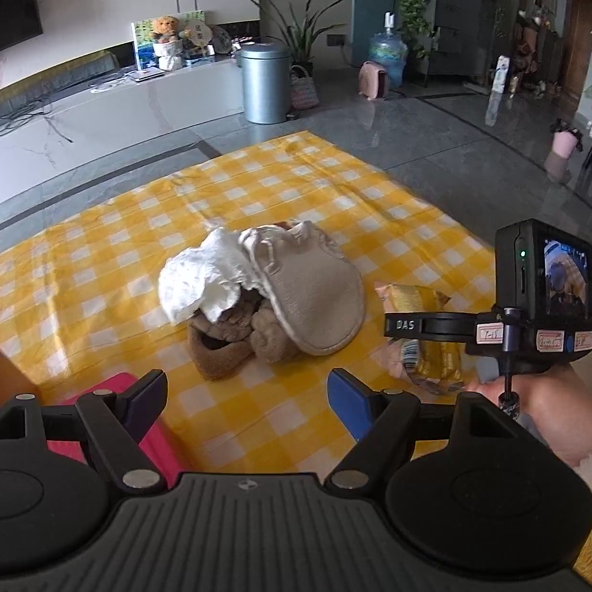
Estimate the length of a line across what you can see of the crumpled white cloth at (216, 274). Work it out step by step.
Actual span ~ 8.9 cm
Edge pixels: (163, 309), (246, 255)
Span in pixels = sqrt((246 - 163)**2 + (309 - 255)**2) = 99 px
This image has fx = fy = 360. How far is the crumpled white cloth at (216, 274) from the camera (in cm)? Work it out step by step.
Distance from the camera = focal length * actual span / span in pixels = 360 * 8.9 / 99 = 32.4 cm
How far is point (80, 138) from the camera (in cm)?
136.2
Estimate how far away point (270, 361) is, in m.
0.33
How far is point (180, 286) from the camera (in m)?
0.31
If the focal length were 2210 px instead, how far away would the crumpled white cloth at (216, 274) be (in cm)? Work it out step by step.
Distance from the camera = focal length * actual span / span in pixels = 2210 * 8.9 / 99 = 198.7 cm
